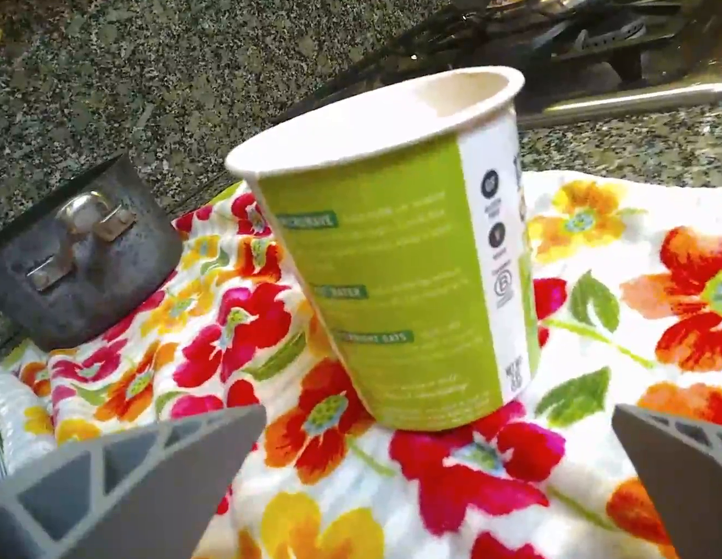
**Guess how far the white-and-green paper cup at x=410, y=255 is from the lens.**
5.2 inches

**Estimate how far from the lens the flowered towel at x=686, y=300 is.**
6.4 inches

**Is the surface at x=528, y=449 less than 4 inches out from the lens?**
no

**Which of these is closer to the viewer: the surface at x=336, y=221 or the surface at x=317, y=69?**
the surface at x=336, y=221

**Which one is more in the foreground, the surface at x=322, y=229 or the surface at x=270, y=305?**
the surface at x=322, y=229

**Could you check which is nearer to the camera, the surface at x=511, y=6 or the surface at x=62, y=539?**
the surface at x=62, y=539

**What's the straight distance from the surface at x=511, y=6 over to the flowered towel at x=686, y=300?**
14.9 inches

